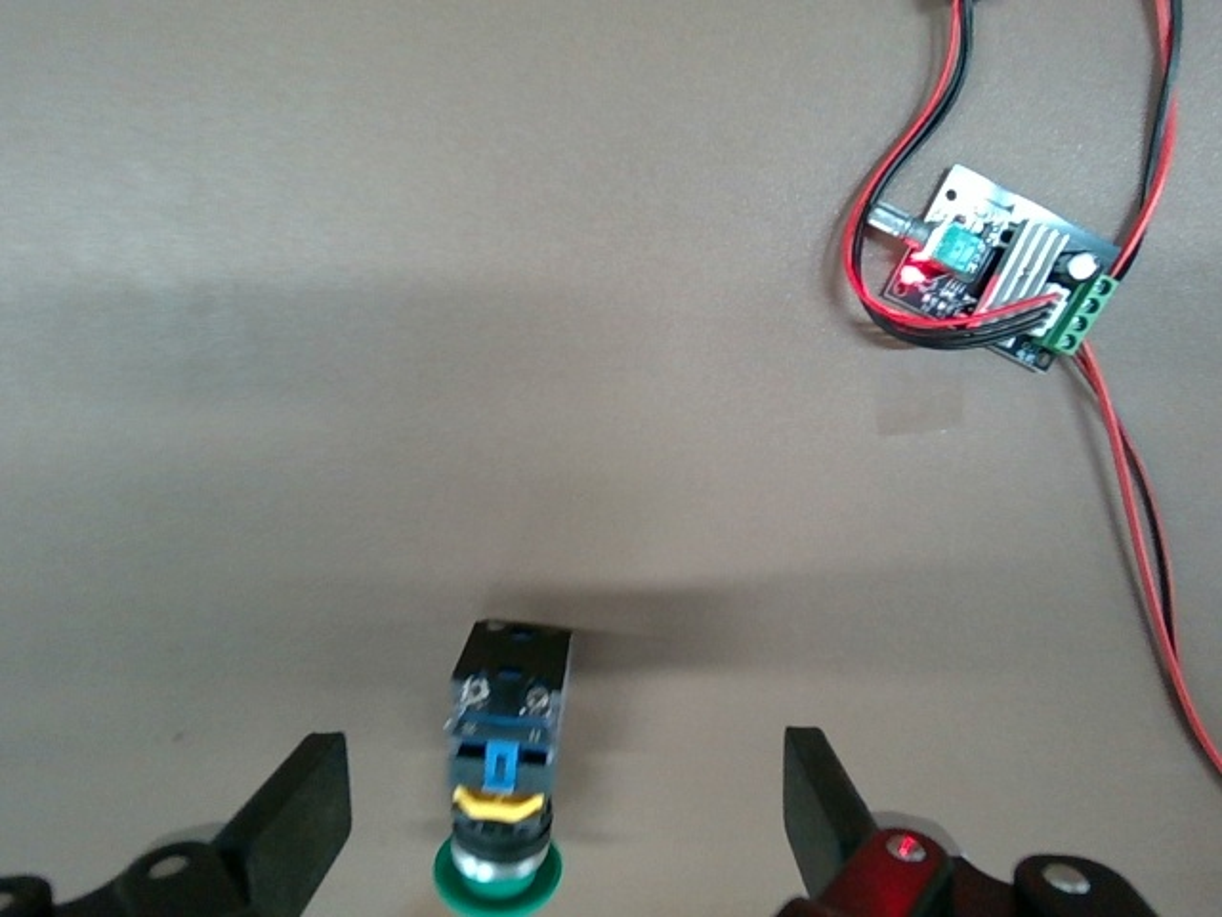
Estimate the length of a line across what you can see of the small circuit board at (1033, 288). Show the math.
Physical size ≈ 5.1 cm
Endpoints: (920, 230), (1095, 320)
Apparent size = sqrt((1095 - 920)^2 + (320 - 230)^2) = 197 px
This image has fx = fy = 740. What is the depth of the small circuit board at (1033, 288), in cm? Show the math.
Distance from the camera = focal length * physical size / apparent size = 740 * 5.1 / 197 = 19.2 cm
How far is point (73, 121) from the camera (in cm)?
19.0
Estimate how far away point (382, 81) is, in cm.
18.6
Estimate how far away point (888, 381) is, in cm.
20.3
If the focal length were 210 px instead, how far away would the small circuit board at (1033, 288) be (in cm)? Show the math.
Distance from the camera = focal length * physical size / apparent size = 210 * 5.1 / 197 = 5.4 cm
